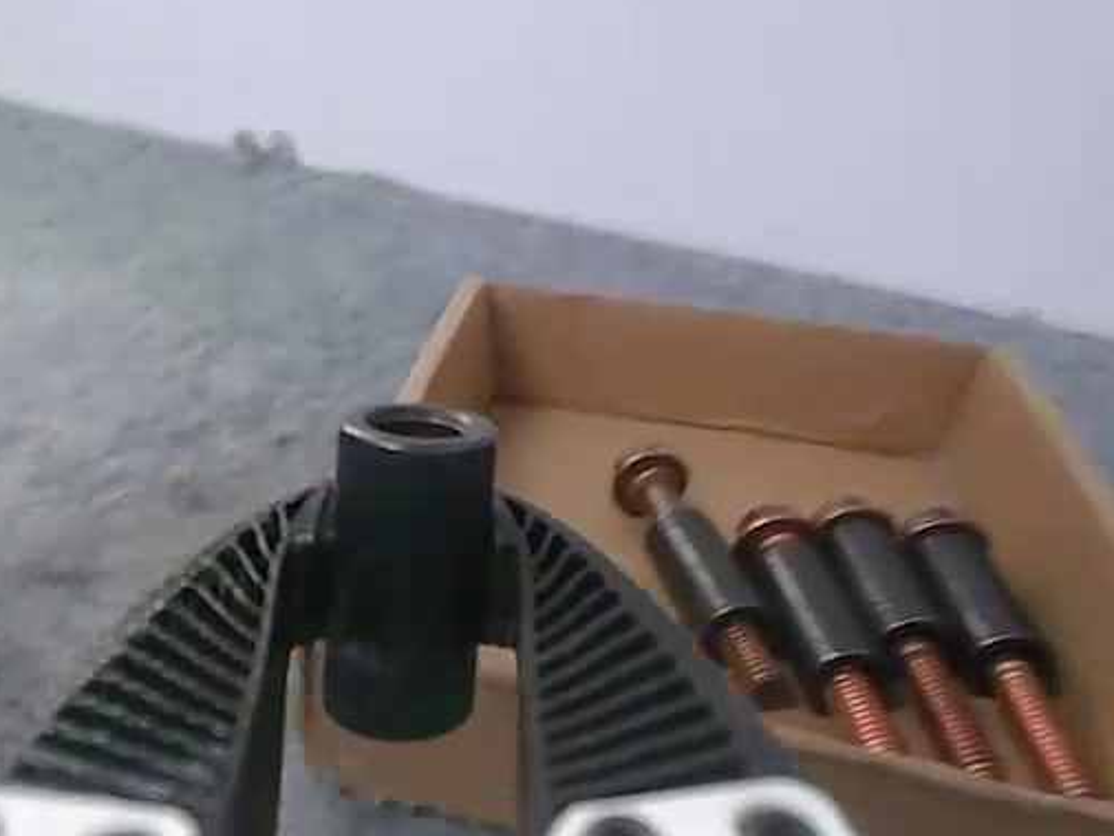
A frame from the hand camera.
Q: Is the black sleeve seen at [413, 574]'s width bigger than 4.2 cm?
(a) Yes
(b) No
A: (b) No
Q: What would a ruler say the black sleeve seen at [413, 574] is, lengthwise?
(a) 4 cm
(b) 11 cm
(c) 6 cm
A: (a) 4 cm
